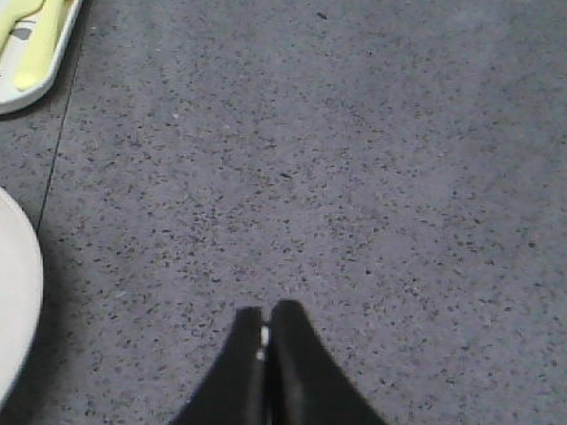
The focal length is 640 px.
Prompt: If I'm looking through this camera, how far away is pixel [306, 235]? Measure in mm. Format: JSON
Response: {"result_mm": 313}

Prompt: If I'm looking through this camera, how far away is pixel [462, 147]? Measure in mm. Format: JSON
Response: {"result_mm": 366}

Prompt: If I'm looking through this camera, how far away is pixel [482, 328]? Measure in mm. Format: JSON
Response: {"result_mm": 281}

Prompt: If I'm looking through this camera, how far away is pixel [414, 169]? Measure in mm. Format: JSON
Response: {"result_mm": 352}

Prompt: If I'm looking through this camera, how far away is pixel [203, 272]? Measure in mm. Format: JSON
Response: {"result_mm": 294}

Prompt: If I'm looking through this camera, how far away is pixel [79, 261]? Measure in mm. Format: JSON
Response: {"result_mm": 297}

